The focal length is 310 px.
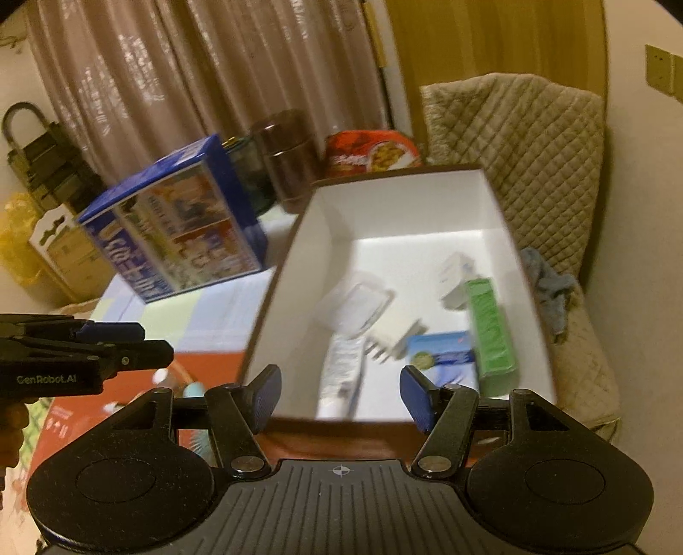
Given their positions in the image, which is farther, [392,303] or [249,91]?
[249,91]

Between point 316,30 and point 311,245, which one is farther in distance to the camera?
point 316,30

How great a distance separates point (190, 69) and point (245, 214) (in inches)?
46.07

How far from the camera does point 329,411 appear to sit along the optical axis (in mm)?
310

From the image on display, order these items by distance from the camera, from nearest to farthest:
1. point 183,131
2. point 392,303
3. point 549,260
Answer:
point 392,303, point 549,260, point 183,131

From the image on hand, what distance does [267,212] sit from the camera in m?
0.66

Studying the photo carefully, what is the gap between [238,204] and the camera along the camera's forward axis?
0.46m

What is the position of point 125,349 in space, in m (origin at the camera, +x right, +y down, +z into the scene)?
(-0.133, 0.033, 0.164)

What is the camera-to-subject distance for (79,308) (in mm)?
1179

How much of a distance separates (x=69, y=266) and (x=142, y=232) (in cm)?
115.0

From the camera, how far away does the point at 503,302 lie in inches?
13.36

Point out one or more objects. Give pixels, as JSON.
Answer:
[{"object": "clear plastic case", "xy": [359, 305]}]

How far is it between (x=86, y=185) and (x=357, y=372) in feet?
7.09

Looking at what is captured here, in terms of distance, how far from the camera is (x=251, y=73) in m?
1.19

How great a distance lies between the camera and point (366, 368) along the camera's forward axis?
35.3 cm

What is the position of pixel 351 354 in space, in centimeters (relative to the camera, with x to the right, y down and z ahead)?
(1.2, 6.8, 36.2)

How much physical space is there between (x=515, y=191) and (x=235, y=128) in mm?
1311

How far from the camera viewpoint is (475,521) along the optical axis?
0.04 meters
